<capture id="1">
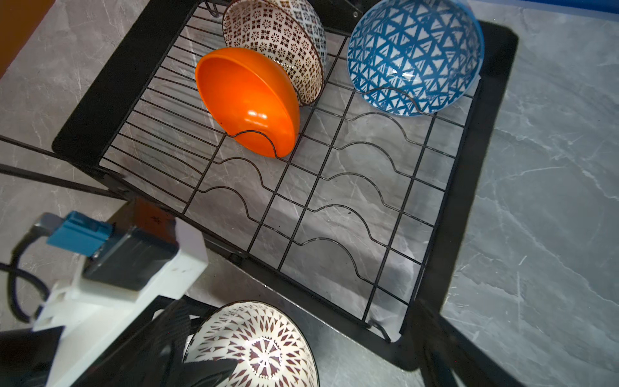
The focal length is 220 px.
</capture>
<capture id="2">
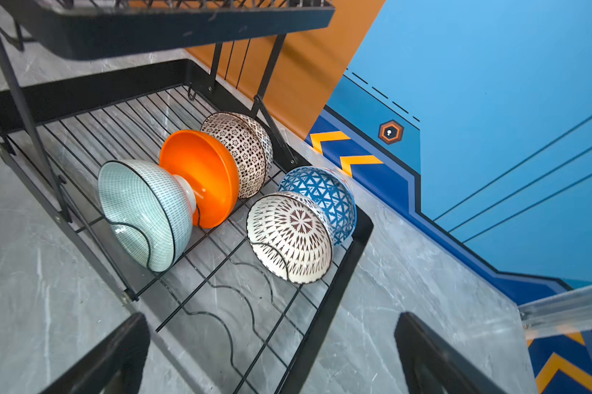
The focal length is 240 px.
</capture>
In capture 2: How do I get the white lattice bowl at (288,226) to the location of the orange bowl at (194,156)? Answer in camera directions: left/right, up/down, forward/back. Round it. 12cm left, 9cm up and 3cm back
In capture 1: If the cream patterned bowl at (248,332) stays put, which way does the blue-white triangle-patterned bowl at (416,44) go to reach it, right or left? Left
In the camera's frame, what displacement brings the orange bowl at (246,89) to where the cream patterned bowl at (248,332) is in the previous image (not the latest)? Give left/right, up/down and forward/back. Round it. 0cm right, 23cm down and 1cm back
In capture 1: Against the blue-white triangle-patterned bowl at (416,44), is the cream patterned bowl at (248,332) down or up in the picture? Down
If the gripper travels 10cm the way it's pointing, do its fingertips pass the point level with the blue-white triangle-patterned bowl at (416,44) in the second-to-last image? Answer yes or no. No
